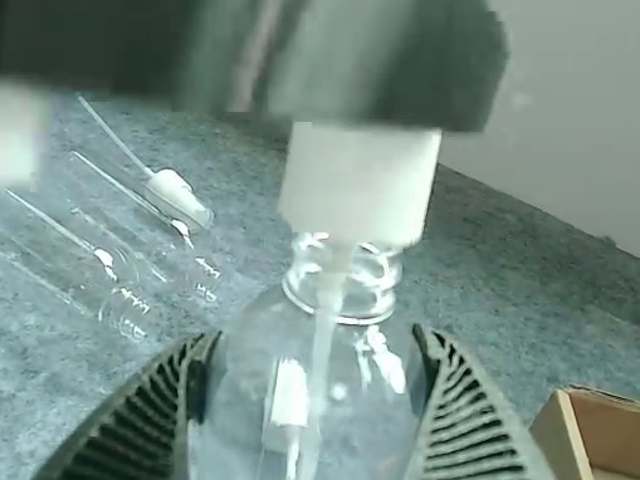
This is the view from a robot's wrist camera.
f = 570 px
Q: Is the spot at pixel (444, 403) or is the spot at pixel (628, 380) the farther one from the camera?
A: The spot at pixel (628, 380).
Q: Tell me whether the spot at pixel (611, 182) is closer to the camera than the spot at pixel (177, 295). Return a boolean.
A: False
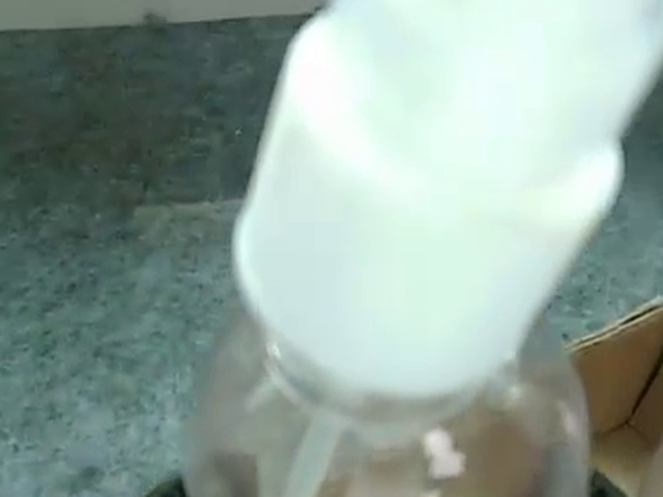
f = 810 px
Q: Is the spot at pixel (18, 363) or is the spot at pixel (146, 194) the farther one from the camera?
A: The spot at pixel (146, 194).
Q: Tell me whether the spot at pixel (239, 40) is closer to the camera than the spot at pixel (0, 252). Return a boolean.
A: False
